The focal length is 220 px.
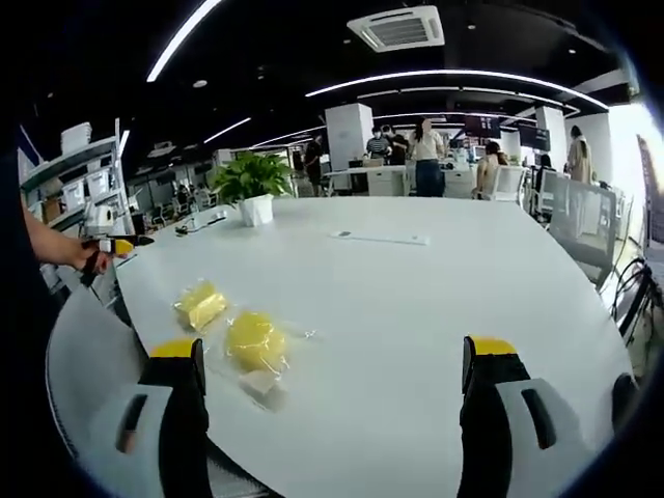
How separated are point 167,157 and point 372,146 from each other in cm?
554.1

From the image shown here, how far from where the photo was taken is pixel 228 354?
0.864ft

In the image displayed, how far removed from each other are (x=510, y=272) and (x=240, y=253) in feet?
2.363

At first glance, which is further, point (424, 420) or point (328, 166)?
point (328, 166)

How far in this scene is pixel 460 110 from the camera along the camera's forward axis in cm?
427.2

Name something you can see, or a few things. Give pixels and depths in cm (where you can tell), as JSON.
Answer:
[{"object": "bigger yellow block", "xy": [254, 340], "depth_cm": 24.3}, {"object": "chair", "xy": [581, 223]}, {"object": "potted plant", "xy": [252, 187], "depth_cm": 82.0}]

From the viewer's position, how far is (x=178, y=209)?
4764 millimetres

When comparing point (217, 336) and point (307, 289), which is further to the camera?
point (307, 289)

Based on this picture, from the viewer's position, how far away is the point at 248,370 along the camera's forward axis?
23.5 cm

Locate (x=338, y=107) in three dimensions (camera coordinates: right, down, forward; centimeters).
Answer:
(12.9, -344.1, 468.9)

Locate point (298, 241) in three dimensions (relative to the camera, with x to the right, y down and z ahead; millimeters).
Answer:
(-109, -13, 670)

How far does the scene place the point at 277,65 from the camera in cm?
254.6

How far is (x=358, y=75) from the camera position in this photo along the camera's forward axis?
313.5 cm

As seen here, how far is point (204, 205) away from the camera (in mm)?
5066

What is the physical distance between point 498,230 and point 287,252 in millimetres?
651

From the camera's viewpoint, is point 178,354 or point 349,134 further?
point 349,134

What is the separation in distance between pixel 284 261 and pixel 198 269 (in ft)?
0.927

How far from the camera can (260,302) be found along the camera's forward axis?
15.13 inches
